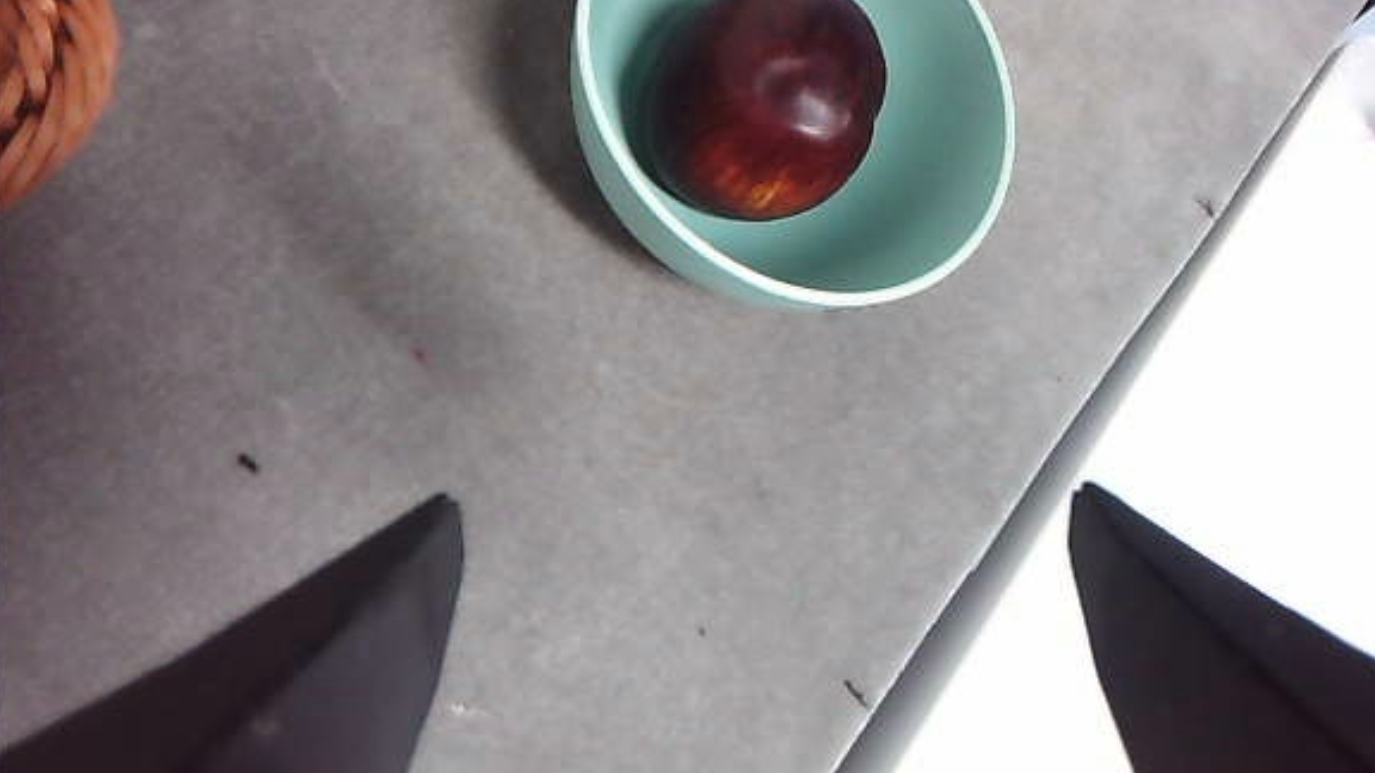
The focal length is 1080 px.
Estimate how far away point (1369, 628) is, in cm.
36.9
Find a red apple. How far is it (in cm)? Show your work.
Position in the image: (765, 101)
Edge pixels: (660, 64), (873, 127)
Apparent size = sqrt((873 - 660)^2 + (127 - 64)^2) = 222 px
Actual size: about 5.8 cm
Depth = focal length * actual size / apparent size = 1080 * 5.8 / 222 = 28.2 cm
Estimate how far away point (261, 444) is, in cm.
24.2
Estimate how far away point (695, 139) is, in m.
0.275
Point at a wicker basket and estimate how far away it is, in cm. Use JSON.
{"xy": [53, 41], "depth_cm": 19.0}
